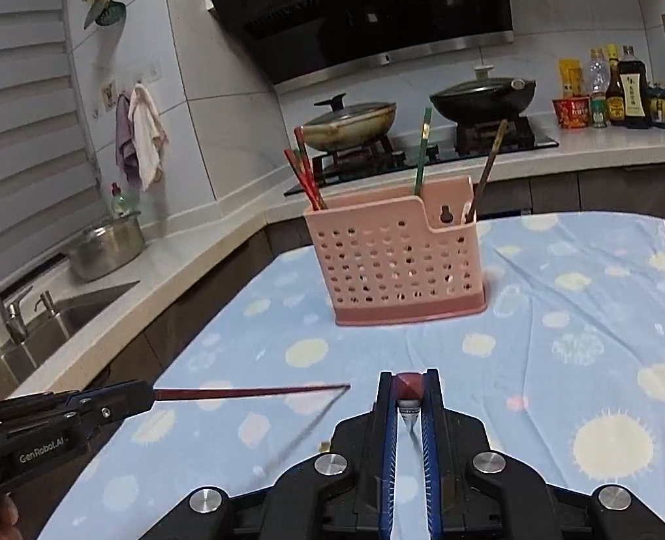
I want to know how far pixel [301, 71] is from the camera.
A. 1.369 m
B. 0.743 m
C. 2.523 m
A
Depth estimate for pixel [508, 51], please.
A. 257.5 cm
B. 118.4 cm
B
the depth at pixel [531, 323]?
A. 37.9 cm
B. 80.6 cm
A
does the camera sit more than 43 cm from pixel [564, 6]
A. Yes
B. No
A
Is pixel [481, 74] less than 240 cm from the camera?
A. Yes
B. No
A
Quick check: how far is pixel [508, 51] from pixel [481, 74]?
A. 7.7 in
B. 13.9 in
B
